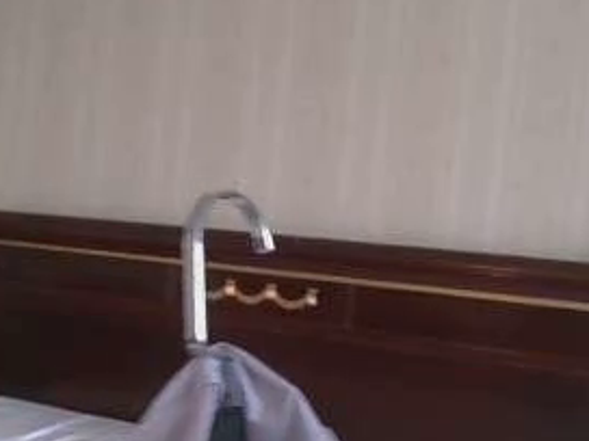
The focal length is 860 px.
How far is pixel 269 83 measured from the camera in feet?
7.109

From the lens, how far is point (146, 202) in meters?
2.282

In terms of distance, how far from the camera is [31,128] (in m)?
2.458

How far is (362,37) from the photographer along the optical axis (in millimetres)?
2080

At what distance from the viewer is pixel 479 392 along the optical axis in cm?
184.2

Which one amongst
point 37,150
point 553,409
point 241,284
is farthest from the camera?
point 37,150

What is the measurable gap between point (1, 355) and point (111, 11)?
1012 millimetres

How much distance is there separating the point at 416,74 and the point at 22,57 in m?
1.181

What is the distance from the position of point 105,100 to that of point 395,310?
1.017 m

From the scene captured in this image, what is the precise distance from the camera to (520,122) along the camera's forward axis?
191.8cm

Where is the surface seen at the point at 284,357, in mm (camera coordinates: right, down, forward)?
(-23, 330, 2024)

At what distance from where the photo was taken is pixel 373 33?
2.071m

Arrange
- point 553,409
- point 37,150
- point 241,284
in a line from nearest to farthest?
1. point 553,409
2. point 241,284
3. point 37,150

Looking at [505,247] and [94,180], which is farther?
[94,180]

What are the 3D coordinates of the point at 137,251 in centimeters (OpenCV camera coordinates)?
(-40.8, 8.3, 220.4)

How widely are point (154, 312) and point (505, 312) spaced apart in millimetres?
879

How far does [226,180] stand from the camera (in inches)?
86.18

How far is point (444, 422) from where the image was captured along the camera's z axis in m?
1.867

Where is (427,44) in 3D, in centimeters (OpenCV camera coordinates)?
(30.4, -40.2, 201.5)

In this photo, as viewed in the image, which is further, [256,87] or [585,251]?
[256,87]

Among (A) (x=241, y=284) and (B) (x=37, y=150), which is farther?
(B) (x=37, y=150)

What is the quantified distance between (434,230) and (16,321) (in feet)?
3.913

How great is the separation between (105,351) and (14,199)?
56.7cm
